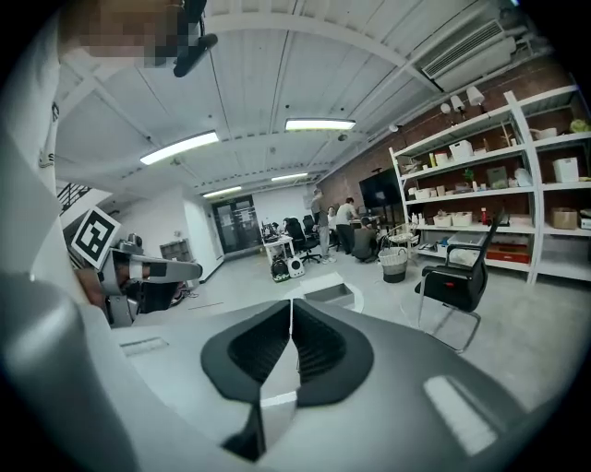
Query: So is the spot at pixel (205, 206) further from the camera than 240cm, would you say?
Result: yes
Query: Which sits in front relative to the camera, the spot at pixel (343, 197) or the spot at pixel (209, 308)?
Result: the spot at pixel (209, 308)
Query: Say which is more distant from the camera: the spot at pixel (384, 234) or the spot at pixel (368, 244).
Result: the spot at pixel (384, 234)
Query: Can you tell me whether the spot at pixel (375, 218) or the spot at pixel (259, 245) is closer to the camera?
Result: the spot at pixel (375, 218)
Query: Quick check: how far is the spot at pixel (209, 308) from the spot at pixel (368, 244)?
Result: 308cm
